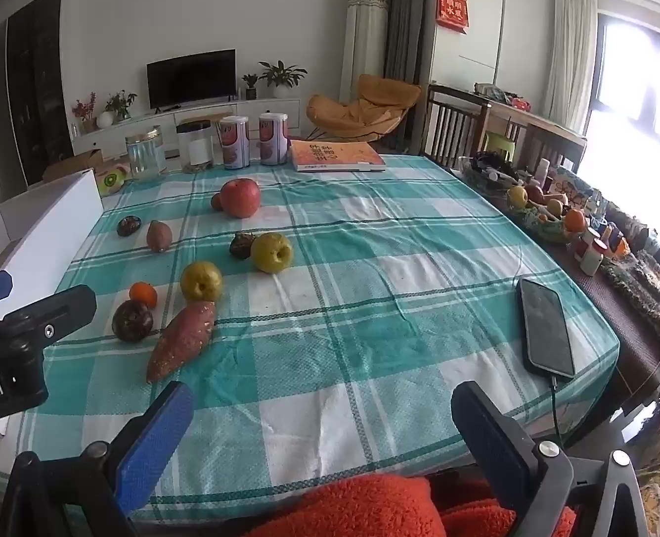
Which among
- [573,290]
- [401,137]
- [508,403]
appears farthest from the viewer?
[401,137]

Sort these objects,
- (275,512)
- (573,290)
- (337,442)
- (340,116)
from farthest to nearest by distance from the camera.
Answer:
(340,116)
(573,290)
(337,442)
(275,512)

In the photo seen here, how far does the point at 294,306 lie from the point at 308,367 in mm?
81

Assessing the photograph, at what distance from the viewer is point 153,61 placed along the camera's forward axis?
202.7 cm

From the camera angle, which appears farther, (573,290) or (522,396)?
(573,290)

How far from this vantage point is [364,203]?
535 mm

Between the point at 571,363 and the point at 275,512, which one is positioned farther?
the point at 571,363

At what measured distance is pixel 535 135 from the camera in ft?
8.151

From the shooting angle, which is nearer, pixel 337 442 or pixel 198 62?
pixel 337 442

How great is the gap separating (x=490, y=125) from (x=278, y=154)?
95.81 inches

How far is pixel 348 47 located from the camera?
2.314 metres

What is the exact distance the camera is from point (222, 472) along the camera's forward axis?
181 mm

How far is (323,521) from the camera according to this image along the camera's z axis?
0.139 metres

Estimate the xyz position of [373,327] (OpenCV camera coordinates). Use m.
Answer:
(0.045, 0.061, 0.310)

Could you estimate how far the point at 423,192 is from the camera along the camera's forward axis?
23.87 inches

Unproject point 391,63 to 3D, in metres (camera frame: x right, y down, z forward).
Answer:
(0.567, -1.876, 2.281)

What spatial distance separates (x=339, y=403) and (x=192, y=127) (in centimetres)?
64.6

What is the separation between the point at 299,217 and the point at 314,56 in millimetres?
2828

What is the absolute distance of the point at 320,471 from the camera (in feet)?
0.627

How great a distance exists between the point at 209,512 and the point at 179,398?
0.485 ft

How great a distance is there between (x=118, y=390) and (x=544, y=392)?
0.434 meters

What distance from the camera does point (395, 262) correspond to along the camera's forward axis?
404 mm

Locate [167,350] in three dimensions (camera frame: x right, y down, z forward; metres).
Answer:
(-0.144, 0.070, 0.235)
